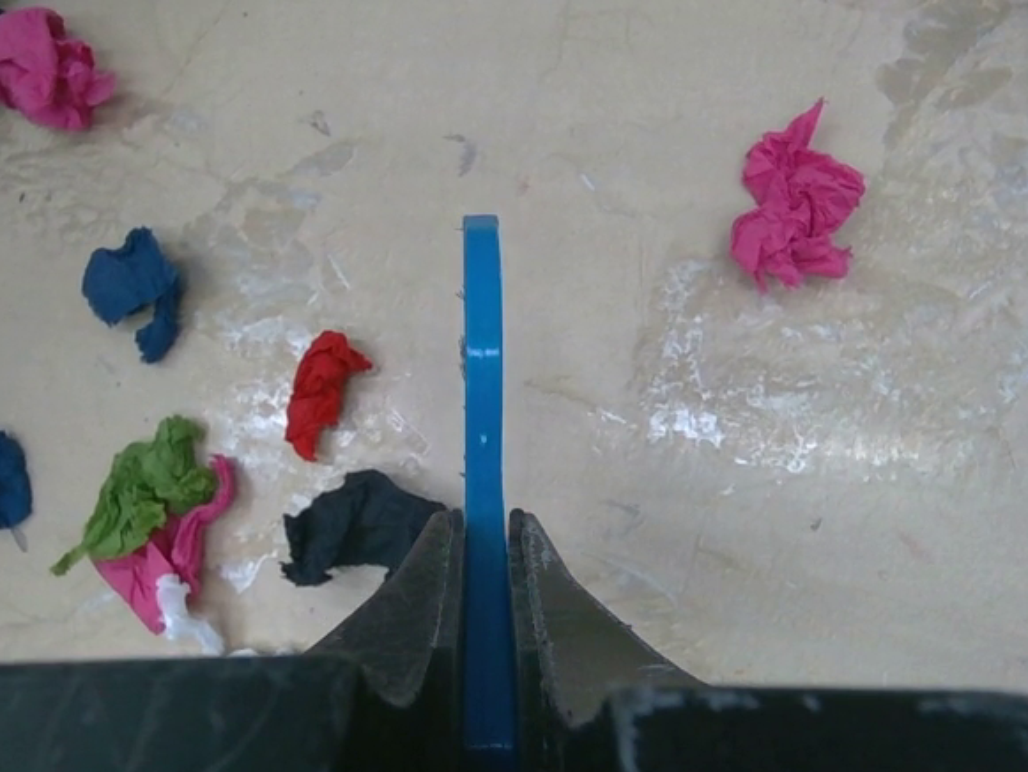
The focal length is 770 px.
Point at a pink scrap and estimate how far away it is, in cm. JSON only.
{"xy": [807, 186], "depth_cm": 28.5}
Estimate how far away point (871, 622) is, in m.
0.29
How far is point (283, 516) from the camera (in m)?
0.32
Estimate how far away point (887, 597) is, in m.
0.29
